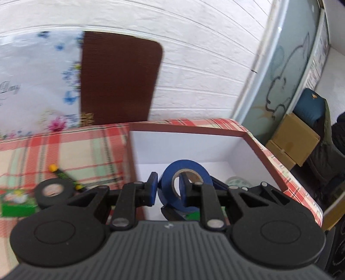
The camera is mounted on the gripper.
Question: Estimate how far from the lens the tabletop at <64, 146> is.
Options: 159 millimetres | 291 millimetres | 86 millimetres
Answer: 291 millimetres

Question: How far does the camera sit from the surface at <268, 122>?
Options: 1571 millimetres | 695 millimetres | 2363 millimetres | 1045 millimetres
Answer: 1045 millimetres

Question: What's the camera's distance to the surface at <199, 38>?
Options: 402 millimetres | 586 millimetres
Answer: 402 millimetres

